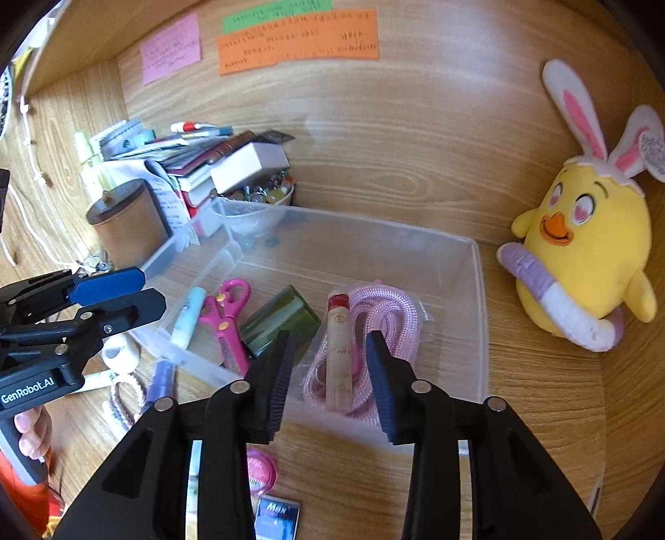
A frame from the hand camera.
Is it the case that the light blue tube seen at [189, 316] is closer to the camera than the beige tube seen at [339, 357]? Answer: Nope
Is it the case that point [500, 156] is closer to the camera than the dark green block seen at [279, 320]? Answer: Nope
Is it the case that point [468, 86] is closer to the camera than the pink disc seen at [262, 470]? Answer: Nope
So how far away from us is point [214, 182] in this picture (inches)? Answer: 10.9 inches
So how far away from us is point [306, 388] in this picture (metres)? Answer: 0.153 metres
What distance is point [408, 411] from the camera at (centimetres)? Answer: 7.1 centimetres
